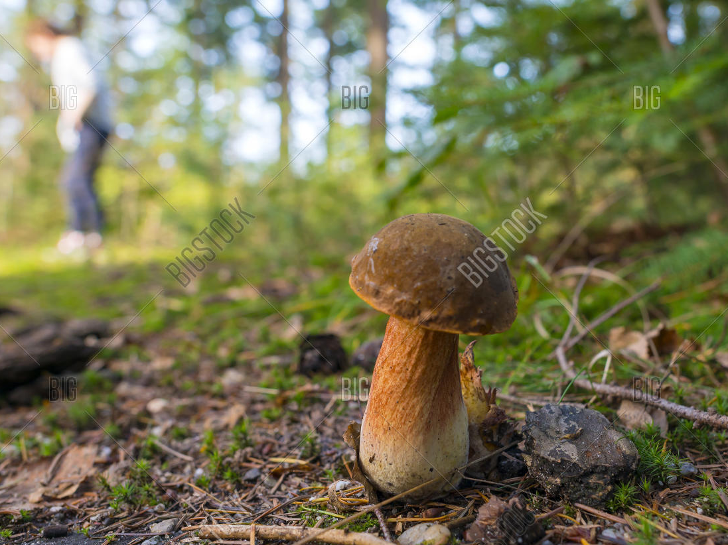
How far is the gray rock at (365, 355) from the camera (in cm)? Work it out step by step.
Edge pixels: (379, 338), (367, 372)
Real size ≈ 2.4 cm
Size in the image = sqrt((379 - 367)^2 + (372 - 338)^2) = 36 px
Focal length ≈ 610 px
Depth = focal length * real size / size in the image = 610 * 2.4 / 36 = 40.7 cm
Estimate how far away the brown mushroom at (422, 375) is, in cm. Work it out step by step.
Edge pixels: (434, 213), (430, 499)
Real size ≈ 11.6 cm
Size in the image = sqrt((434 - 430)^2 + (499 - 213)^2) = 286 px
Depth = focal length * real size / size in the image = 610 * 11.6 / 286 = 24.7 cm
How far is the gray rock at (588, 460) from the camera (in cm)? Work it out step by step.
Edge pixels: (524, 455), (639, 455)
Real size ≈ 4.6 cm
Size in the image = 639 - 524 = 115 px
Depth = focal length * real size / size in the image = 610 * 4.6 / 115 = 24.4 cm
